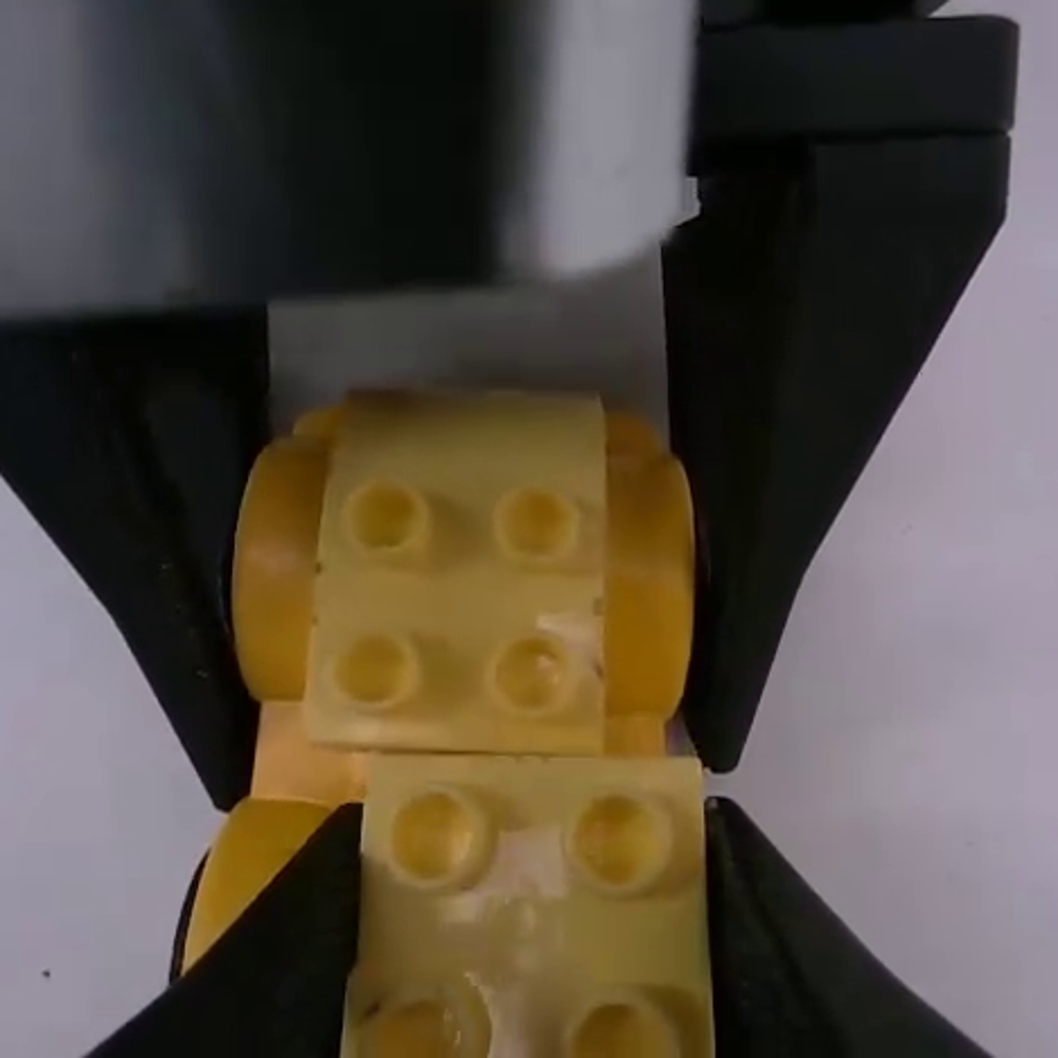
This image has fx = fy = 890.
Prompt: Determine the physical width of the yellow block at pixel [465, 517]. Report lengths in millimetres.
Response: Just about 30 mm.

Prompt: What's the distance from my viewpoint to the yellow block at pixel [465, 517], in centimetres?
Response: It's about 9.4 cm away.

